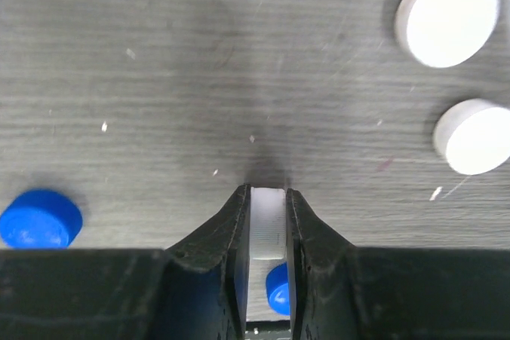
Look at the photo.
Query: how much distance between gripper fingers and the white cap @ 268,223
I need it in inches.
Result: Estimated at 0.5 inches.
